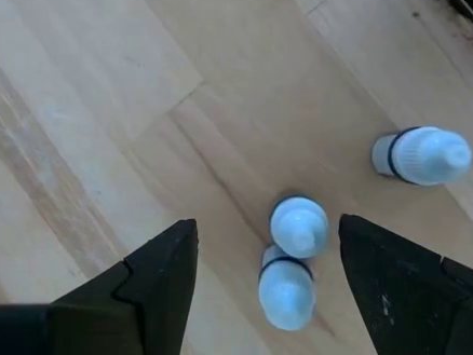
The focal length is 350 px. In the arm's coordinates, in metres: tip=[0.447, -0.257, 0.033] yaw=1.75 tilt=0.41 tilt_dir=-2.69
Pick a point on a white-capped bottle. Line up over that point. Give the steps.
White-capped bottle: at (285, 289)
Where the gripper would land: (266, 225)
Error right in the image ≈ 0.006 m
Error up in the image ≈ -0.017 m
Image right, in the arm's axes = (cos(yaw), sin(yaw)) = (cos(1.75), sin(1.75)) = (-0.178, 0.984)
Image up, in the arm's axes = (-sin(yaw), cos(yaw)) = (-0.984, -0.178)
Move = error right × image right + error up × image up = 0.006 × (-0.178, 0.984) + (-0.017) × (-0.984, -0.178) = (0.016, 0.009) m
Goal = tip + move = (0.447, -0.257) + (0.016, 0.009) = (0.463, -0.248) m
Distance to move = √(0.016² + 0.009²) = 0.018 m
Lined up before moving (within 0.02 m)? 0.018 < 0.02, so yes
